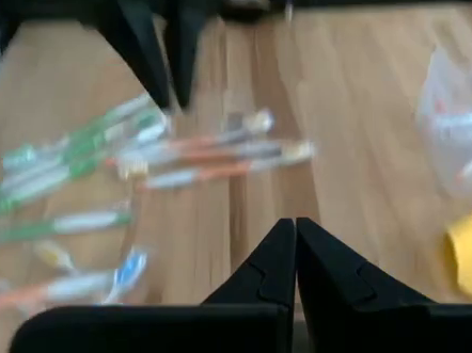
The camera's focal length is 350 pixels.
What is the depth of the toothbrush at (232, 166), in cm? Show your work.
True size ≈ 18.9 cm
Edges: (140, 186), (314, 149)
Size in pixels = sqrt((314 - 140)^2 + (186 - 149)^2) = 178 px
Distance = focal length * true size / size in pixels = 350 * 18.9 / 178 = 37.2 cm
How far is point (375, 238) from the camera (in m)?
0.320
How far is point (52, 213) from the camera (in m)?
0.334
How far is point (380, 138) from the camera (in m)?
0.393
